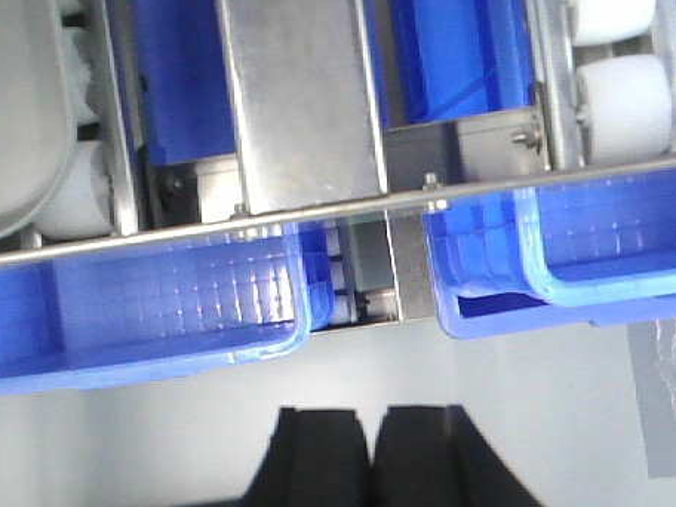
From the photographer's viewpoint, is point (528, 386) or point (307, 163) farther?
point (528, 386)

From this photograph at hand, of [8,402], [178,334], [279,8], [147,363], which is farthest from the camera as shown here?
[8,402]

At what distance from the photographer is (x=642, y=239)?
0.801 meters

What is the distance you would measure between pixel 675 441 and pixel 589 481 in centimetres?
12.2

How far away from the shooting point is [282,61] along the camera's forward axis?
0.710 feet

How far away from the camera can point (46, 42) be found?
0.777 feet

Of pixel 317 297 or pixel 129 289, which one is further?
pixel 129 289

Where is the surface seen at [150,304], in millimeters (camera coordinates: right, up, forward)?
(-217, -59, 858)

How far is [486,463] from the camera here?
0.097m

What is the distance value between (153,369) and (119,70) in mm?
460

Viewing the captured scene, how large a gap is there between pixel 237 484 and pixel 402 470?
96.8cm

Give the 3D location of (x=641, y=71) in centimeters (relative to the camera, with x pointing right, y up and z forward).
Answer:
(9.1, 5.5, 21.8)

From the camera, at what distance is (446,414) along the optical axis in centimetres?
11.1

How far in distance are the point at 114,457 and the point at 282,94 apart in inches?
34.85

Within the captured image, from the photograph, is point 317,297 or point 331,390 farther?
point 331,390

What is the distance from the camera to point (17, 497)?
1.041 metres

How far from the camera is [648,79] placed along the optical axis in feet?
0.716

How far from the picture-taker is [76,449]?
100.3 centimetres

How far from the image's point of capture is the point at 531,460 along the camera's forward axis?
0.985 m

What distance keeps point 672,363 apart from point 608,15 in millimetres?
845

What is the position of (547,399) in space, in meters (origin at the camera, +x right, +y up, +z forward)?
(0.279, -0.195, 0.966)

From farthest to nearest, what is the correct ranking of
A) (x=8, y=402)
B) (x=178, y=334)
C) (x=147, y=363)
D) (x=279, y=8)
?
(x=8, y=402) > (x=178, y=334) > (x=147, y=363) > (x=279, y=8)

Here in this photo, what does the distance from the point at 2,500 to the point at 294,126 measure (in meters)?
1.015
